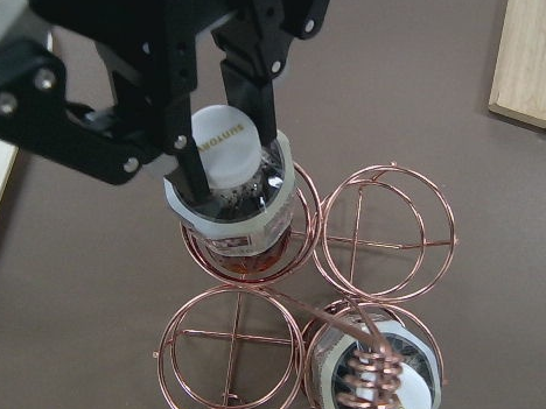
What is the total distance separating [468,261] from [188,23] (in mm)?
380

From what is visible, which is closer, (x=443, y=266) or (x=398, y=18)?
(x=443, y=266)

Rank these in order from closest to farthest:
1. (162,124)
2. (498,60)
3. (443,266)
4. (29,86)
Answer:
(29,86) → (162,124) → (443,266) → (498,60)

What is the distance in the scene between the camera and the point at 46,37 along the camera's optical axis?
0.489 ft

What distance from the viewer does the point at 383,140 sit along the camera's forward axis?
48.3 cm

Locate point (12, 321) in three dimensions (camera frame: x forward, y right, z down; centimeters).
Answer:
(42.6, -19.9, 8.9)

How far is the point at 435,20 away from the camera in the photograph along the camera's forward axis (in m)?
0.509

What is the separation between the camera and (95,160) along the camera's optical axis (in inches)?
6.98

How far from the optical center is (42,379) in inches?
16.59

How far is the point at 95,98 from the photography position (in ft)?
1.517

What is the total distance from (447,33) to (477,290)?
24.3 cm

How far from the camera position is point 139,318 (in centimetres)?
43.6

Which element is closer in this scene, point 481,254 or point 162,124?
point 162,124

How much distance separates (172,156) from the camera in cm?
20.4

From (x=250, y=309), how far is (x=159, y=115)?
0.943 feet

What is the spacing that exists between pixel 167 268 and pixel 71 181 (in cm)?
10.5

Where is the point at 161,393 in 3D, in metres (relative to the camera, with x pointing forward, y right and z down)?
(0.428, -0.086, 0.147)

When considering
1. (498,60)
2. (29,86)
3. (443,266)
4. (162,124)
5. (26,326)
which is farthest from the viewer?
(498,60)

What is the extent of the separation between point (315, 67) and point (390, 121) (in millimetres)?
84

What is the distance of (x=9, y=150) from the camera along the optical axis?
44.5 centimetres

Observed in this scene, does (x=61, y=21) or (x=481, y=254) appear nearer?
(x=61, y=21)

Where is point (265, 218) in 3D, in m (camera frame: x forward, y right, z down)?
(0.269, -0.004, 0.007)

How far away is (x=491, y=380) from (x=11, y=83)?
444 mm
